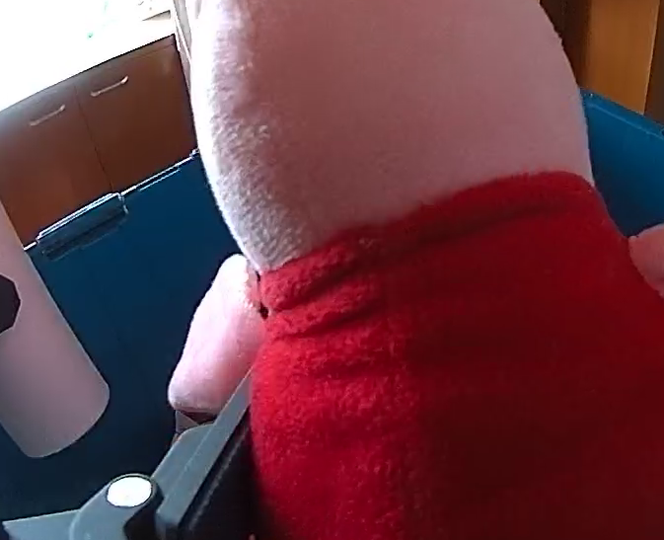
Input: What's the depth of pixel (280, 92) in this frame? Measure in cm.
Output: 8.5
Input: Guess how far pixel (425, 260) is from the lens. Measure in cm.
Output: 8.1
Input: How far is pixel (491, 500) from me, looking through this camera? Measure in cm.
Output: 7.5
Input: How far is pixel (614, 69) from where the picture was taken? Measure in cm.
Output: 57.5
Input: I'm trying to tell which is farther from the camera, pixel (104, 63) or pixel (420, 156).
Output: pixel (104, 63)
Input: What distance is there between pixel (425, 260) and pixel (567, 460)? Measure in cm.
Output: 3.4
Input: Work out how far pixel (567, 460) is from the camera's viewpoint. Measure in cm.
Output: 7.5
